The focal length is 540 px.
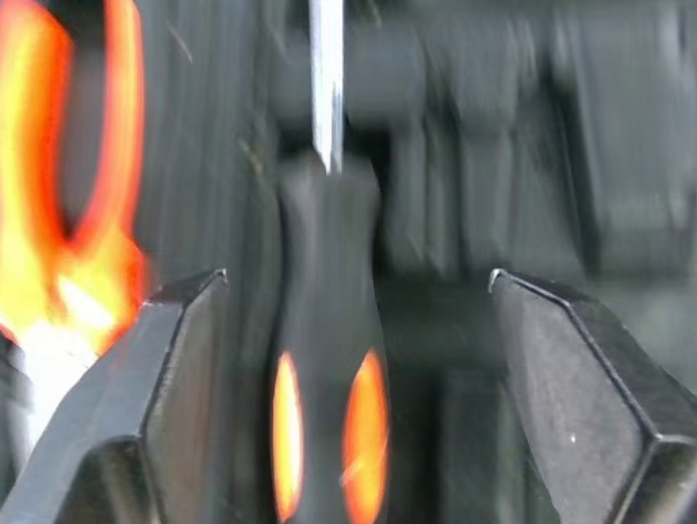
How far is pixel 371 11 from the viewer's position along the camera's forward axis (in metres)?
0.118

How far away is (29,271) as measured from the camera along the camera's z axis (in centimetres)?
11.3

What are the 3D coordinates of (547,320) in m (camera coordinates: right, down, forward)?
(0.037, 0.011, 0.101)

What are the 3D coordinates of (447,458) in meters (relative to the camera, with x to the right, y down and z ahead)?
(0.017, 0.034, 0.094)

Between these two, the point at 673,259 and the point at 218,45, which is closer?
the point at 673,259

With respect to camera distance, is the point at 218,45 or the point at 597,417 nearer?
the point at 597,417

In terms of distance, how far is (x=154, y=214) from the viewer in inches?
4.43

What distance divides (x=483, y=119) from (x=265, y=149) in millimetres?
46

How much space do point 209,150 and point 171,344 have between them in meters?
0.043

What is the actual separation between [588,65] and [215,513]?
0.108 meters

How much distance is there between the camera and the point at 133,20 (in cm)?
12.4

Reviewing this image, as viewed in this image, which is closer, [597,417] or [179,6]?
[597,417]

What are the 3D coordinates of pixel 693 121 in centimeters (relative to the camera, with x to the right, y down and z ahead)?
(6.2, -2.5, 9.9)

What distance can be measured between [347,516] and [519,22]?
110 millimetres

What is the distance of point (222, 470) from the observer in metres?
0.089

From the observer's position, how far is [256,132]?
11.4cm

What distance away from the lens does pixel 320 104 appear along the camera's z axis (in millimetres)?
115

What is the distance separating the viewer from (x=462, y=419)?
9.2cm

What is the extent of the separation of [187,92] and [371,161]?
4.5 centimetres

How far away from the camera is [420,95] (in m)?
0.114

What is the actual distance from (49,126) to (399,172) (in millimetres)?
86
